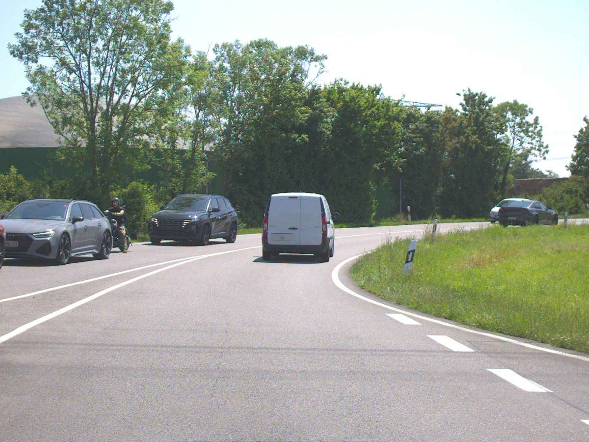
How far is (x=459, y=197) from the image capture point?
79500 mm

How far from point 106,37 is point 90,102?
8.23 ft

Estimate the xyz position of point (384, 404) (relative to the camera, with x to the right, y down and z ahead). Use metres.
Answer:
(0.71, 1.44, 9.97)

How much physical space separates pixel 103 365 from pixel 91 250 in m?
18.0

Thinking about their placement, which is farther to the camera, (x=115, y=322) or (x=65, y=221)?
(x=65, y=221)

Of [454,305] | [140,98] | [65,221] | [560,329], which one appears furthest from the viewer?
[140,98]

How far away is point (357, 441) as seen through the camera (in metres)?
8.39

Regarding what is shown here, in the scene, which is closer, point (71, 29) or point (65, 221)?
point (65, 221)

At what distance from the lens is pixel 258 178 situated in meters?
60.0

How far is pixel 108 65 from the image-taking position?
146 feet

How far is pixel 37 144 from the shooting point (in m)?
70.9

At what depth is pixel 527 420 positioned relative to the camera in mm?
9238

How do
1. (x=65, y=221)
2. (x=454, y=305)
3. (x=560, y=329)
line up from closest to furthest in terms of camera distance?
1. (x=560, y=329)
2. (x=454, y=305)
3. (x=65, y=221)

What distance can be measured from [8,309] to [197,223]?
22953 mm

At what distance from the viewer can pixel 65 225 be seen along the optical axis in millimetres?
28231

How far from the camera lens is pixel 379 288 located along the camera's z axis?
2341 centimetres

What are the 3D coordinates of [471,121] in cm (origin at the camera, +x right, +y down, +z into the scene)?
(1116, -623, 7979)

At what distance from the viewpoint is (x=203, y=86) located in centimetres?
4782

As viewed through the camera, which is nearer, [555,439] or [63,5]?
[555,439]

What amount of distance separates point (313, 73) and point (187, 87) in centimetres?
1304

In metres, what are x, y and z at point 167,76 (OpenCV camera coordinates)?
(-4.64, -5.24, 45.92)

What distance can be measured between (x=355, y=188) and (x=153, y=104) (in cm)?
2148

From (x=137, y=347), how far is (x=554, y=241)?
44784 mm
